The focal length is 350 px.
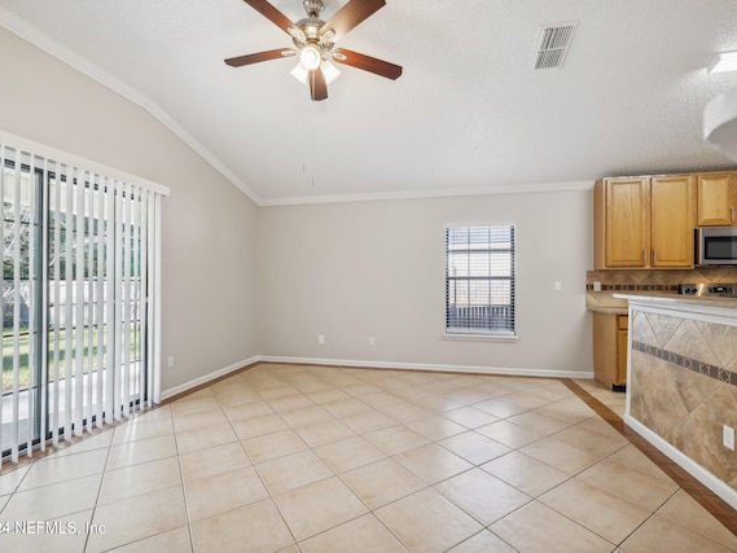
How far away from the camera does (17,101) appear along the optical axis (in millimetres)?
2446

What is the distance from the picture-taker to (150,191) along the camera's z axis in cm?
340

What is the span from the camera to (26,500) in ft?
6.63

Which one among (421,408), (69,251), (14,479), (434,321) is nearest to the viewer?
(14,479)

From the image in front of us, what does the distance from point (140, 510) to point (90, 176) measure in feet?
8.19

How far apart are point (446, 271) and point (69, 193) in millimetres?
3925

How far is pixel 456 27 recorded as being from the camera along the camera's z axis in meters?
2.39

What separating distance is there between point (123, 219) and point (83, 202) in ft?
1.22

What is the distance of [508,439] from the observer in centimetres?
270

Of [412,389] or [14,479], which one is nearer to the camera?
[14,479]

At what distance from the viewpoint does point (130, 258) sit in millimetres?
3223

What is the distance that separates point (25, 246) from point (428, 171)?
3751mm

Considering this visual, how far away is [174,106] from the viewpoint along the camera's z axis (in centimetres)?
348

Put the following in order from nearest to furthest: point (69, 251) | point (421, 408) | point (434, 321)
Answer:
1. point (69, 251)
2. point (421, 408)
3. point (434, 321)

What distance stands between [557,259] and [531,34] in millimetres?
2739

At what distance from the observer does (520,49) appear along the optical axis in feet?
8.26

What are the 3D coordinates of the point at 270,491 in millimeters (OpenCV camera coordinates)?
(-586, 1289, 2100)

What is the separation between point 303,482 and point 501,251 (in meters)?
3.60

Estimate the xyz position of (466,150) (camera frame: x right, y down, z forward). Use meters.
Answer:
(1.09, -1.38, 3.79)

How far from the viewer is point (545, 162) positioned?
3.90 metres

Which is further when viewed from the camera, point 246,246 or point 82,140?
point 246,246

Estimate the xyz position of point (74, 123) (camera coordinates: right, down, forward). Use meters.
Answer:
(-2.32, -1.21, 2.81)
